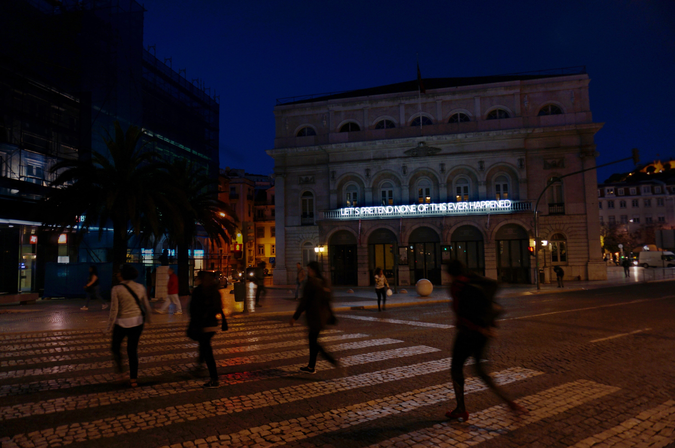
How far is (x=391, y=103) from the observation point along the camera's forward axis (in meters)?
37.7

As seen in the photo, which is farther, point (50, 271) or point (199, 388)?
point (50, 271)

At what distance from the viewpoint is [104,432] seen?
5.05 metres

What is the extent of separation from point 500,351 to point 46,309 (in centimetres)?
1864

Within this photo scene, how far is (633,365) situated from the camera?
7980mm

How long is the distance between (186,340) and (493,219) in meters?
27.6

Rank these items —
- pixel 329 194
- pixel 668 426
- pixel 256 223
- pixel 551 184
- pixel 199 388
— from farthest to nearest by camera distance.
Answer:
pixel 256 223 → pixel 329 194 → pixel 551 184 → pixel 199 388 → pixel 668 426

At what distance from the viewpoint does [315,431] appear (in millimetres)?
5078

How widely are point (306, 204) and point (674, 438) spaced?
35.0m

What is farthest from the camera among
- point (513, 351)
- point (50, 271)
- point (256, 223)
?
point (256, 223)

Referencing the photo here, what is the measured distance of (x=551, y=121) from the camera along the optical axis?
116 ft

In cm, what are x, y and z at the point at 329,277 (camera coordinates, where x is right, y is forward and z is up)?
(-69, 3609, -434)

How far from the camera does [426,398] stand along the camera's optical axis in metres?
6.18

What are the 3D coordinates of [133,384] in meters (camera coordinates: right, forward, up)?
(-3.14, 6.80, -2.47)

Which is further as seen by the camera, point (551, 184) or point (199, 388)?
point (551, 184)

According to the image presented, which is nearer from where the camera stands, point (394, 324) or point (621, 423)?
point (621, 423)

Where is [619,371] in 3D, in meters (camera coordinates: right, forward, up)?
(4.83, 7.57, -2.54)

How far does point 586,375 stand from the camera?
24.1ft

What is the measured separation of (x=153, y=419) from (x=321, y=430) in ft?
6.96

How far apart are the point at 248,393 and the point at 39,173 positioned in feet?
97.2

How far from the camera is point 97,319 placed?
15398 millimetres

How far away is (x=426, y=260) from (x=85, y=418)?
31.4 metres

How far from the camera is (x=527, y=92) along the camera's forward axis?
117 feet
